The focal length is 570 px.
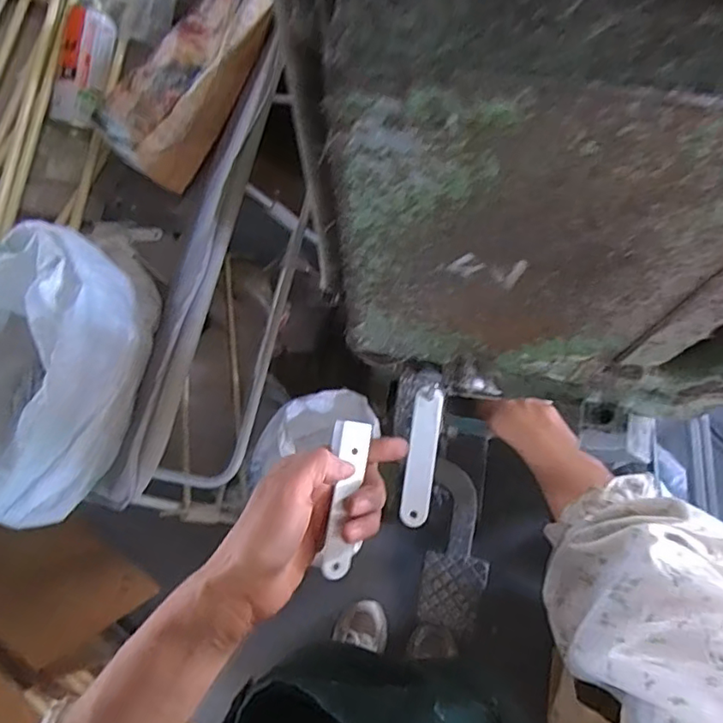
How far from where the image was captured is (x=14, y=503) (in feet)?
1.829

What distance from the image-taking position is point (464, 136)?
9.3 centimetres

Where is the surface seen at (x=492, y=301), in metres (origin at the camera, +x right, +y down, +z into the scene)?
(0.034, -0.015, 0.145)

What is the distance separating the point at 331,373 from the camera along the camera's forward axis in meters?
1.409

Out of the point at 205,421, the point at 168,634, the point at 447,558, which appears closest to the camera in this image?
the point at 168,634

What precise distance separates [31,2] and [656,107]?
3.673 ft

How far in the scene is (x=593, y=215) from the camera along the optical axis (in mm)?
106

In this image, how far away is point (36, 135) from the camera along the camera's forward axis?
776 millimetres

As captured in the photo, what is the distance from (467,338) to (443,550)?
112.0 cm

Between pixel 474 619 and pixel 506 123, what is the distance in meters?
1.259

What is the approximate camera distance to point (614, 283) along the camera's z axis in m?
0.127

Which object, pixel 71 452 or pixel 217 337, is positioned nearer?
pixel 71 452

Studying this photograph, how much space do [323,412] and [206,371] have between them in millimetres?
345

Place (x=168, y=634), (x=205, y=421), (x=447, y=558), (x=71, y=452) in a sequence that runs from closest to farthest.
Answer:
(x=168, y=634)
(x=71, y=452)
(x=447, y=558)
(x=205, y=421)

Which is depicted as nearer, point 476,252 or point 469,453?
point 476,252

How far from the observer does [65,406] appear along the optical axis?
0.518m

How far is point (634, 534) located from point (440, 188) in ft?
0.987

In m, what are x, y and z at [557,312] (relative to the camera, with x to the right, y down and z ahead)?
(0.050, -0.013, 0.145)

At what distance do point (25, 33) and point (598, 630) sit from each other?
1.088 metres

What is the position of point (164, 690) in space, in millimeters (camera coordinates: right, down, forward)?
(-106, 177, 306)

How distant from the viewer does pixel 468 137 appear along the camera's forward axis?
93 mm

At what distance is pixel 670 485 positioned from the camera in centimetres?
128.2

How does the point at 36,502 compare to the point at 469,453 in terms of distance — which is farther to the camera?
the point at 469,453
